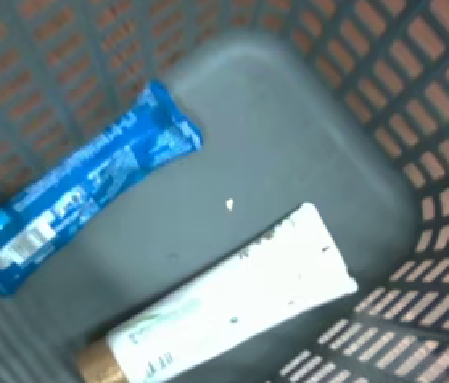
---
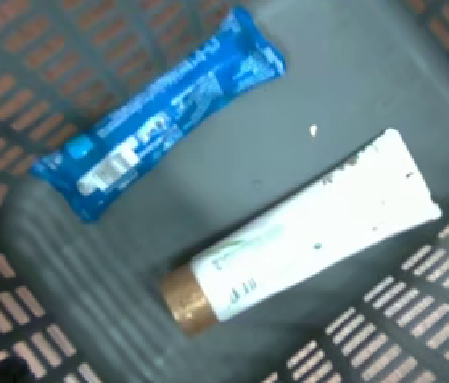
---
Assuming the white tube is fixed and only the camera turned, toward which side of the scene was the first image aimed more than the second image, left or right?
right
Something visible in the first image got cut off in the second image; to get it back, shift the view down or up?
up
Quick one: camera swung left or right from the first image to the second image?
left
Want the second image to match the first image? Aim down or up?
up
